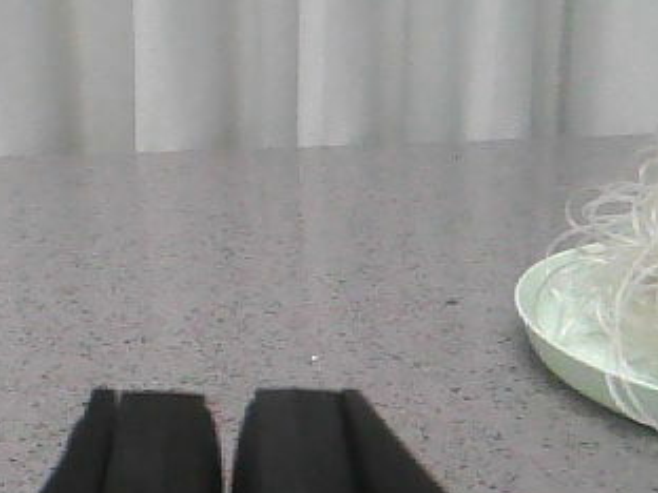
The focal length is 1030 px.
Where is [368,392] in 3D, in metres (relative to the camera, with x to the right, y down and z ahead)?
(0.014, 0.055, 0.393)

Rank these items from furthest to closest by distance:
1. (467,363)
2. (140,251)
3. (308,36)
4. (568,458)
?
(308,36)
(140,251)
(467,363)
(568,458)

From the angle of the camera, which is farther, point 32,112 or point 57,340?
point 32,112

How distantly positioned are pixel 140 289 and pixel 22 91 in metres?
0.34

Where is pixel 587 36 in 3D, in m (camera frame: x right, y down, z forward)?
(0.197, -0.162, 0.818)

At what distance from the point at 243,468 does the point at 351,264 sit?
0.43 m

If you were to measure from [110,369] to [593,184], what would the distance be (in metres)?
0.38

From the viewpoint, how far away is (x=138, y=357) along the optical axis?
1.387 ft

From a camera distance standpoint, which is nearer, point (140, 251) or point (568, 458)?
point (568, 458)

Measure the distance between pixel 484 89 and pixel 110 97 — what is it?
28.8 cm

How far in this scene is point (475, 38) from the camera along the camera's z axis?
0.79 meters

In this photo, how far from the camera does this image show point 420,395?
392mm

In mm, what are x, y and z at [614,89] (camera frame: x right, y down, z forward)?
(218, -121, 821)

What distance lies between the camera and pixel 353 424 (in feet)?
0.35

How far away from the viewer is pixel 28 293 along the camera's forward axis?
496 millimetres

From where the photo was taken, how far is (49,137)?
0.80 m

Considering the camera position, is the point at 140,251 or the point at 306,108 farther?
the point at 306,108

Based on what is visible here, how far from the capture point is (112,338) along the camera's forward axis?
0.44 meters

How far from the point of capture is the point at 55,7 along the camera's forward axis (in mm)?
772

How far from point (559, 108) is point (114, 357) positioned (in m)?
0.52

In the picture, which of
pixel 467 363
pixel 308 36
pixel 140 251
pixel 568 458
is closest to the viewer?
pixel 568 458

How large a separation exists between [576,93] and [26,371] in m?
0.56

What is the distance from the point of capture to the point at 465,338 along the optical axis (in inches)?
17.34
